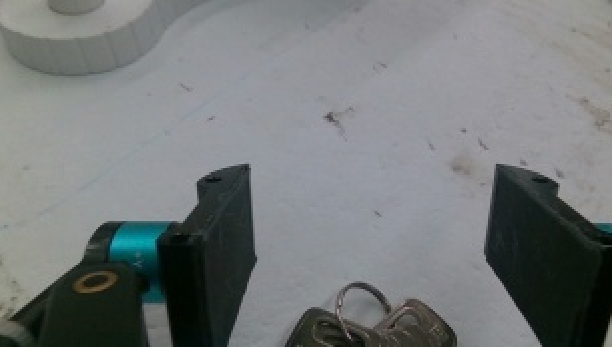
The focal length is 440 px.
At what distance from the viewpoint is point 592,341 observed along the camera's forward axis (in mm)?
69

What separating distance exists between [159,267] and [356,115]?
110 mm

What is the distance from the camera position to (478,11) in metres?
0.22

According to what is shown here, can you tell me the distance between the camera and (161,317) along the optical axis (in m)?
0.10

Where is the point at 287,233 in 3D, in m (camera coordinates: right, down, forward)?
(-0.005, 0.019, 0.136)

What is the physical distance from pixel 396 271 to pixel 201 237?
0.251 feet

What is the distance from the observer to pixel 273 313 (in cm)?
12.0

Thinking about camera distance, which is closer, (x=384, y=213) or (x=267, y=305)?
(x=267, y=305)

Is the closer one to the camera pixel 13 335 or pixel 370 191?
pixel 13 335

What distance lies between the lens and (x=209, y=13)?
0.20 meters

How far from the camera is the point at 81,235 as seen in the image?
0.429ft

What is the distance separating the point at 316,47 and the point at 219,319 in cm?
14.3

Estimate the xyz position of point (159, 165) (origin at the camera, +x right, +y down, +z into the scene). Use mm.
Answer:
(-48, -3, 148)

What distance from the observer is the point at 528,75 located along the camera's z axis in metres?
0.19

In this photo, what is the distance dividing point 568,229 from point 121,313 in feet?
0.24

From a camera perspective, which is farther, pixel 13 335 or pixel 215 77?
pixel 215 77

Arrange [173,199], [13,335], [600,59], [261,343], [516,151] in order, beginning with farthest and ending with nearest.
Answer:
[600,59] > [516,151] > [173,199] > [261,343] > [13,335]

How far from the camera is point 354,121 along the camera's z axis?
167 millimetres

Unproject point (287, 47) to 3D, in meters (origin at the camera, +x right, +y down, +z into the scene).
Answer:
(-0.007, -0.054, 0.191)

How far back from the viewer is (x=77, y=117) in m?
0.16

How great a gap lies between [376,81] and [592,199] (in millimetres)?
94

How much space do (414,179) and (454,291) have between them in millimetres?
42

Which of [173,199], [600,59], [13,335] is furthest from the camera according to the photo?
[600,59]
